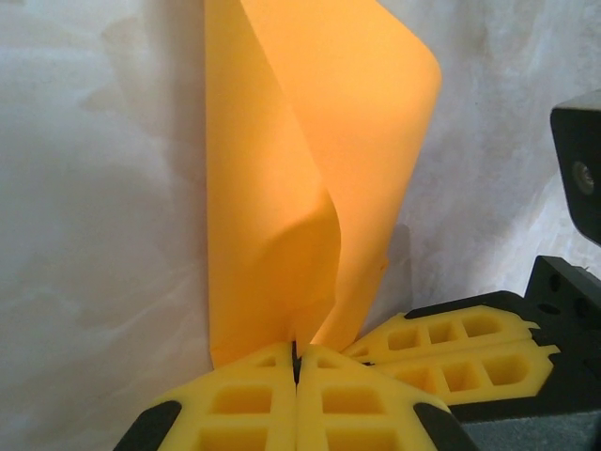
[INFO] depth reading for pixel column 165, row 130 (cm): 8
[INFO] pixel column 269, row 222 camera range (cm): 8
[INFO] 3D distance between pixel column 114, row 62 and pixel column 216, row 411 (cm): 7
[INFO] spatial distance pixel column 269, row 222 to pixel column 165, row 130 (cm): 3
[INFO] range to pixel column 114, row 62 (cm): 7
